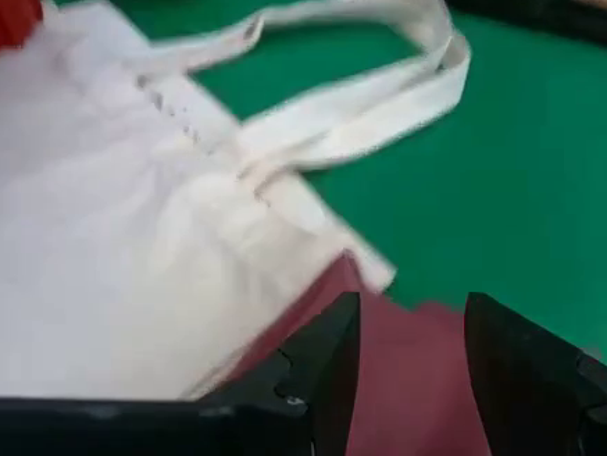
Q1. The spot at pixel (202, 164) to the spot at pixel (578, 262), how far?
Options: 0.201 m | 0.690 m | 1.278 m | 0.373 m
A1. 0.201 m

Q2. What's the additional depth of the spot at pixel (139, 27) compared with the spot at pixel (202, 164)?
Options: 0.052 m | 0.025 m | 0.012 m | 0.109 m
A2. 0.109 m

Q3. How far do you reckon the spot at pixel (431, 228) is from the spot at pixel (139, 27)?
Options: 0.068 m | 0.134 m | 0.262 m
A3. 0.262 m

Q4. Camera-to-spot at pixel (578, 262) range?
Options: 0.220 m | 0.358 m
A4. 0.220 m

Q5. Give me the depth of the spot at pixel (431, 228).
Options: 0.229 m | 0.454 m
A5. 0.229 m

